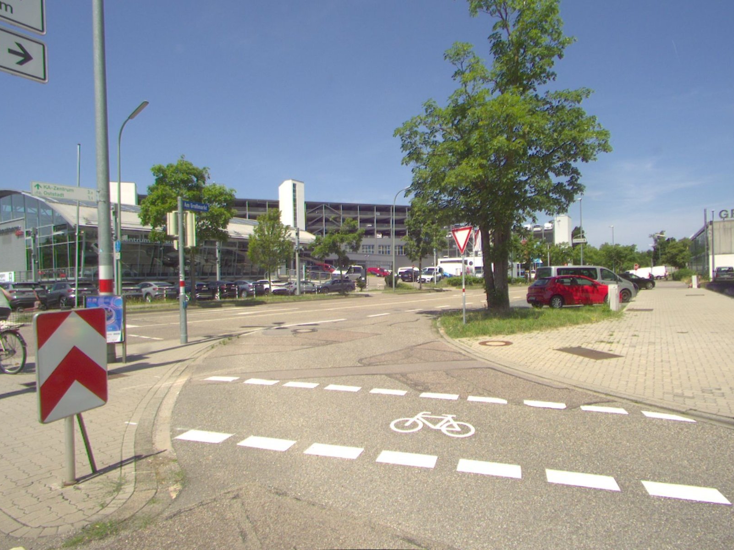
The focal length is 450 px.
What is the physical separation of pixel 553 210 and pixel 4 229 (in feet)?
193

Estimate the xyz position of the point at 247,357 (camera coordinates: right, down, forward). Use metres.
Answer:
(-2.42, 1.60, 9.11)

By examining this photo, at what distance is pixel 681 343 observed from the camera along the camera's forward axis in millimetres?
9468

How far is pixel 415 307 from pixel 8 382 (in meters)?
19.0

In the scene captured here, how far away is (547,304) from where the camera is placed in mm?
19093

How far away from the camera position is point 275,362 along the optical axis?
852 centimetres

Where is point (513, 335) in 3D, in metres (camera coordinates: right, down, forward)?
(3.82, 1.53, 11.69)

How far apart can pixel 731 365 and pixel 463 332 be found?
5926mm

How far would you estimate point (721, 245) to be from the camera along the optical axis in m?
57.1

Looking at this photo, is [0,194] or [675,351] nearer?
[675,351]

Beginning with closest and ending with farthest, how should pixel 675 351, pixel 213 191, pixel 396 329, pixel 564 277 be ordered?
1. pixel 675 351
2. pixel 396 329
3. pixel 564 277
4. pixel 213 191

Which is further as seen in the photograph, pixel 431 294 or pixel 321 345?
pixel 431 294

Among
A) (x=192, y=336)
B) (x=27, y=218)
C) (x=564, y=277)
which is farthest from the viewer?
(x=27, y=218)

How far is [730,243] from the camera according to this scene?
186 feet

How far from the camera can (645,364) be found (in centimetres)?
779

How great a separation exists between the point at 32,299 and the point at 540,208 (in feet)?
84.5

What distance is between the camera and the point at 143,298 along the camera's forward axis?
27.9m

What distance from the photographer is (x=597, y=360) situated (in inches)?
325

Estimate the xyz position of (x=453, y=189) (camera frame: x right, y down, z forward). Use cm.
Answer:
(360, -342, 1889)

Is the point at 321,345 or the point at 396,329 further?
the point at 396,329

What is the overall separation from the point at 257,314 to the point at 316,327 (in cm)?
660

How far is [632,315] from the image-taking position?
1598 cm

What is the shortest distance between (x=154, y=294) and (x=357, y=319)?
19.3 m
